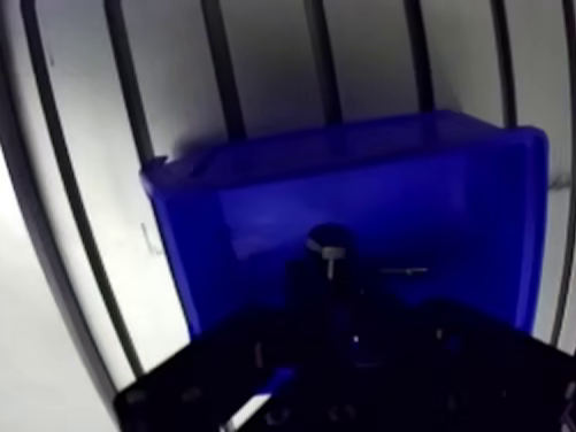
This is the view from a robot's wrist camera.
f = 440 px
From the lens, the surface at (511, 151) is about 17.0 centimeters away.
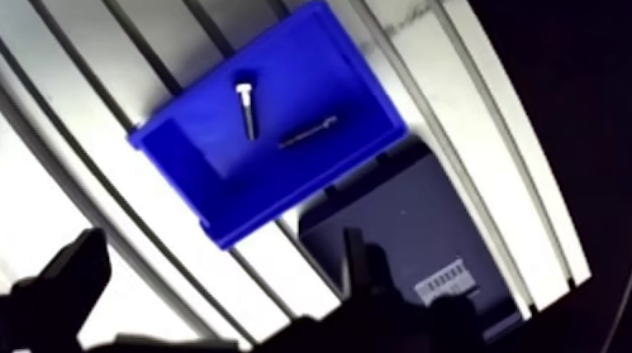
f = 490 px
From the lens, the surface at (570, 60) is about 127.7 centimeters away.
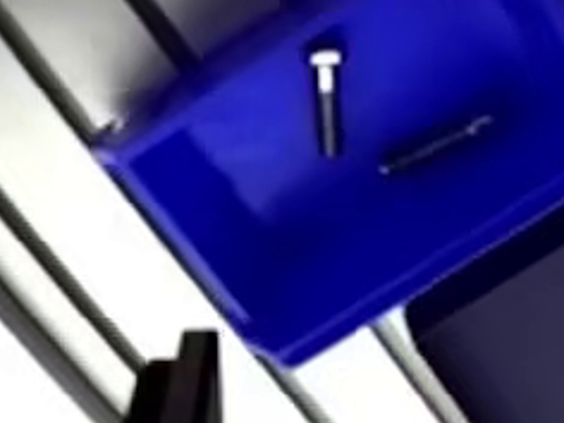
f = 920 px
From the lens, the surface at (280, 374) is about 42.0 centimeters away.
